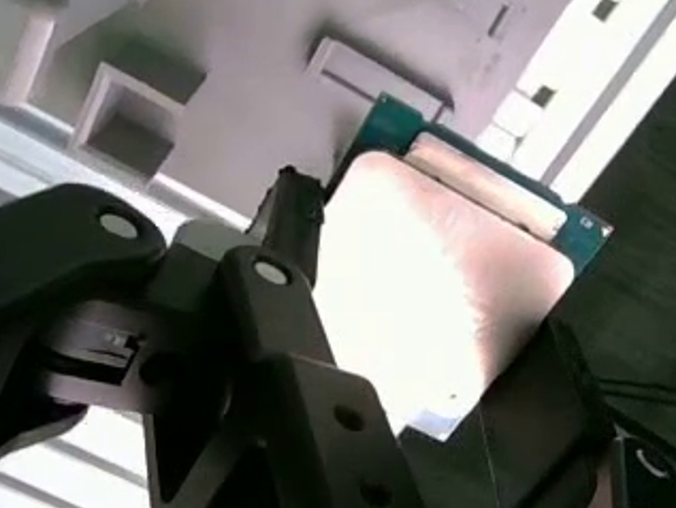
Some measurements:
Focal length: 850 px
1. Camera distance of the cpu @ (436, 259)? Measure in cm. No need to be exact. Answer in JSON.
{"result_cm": 15}
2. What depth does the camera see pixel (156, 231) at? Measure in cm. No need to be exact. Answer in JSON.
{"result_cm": 11}
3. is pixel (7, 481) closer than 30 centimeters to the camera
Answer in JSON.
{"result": false}
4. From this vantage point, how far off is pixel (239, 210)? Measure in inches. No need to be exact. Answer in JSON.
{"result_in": 15}
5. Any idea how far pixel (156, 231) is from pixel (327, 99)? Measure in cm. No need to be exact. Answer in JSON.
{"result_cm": 25}
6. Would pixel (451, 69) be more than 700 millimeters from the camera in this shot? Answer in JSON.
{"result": false}
